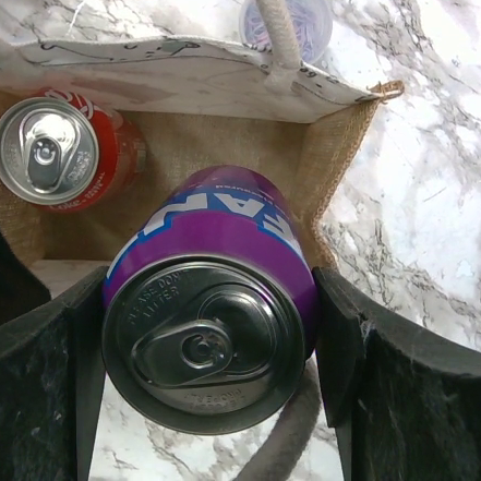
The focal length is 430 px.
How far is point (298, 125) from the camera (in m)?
0.329
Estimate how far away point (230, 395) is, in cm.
11.7
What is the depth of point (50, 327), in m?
0.091
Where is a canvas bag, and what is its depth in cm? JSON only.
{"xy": [208, 101], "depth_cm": 28.4}
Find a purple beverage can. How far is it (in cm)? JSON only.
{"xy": [212, 303], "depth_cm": 11.0}
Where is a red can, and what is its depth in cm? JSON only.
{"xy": [63, 153], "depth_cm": 21.6}
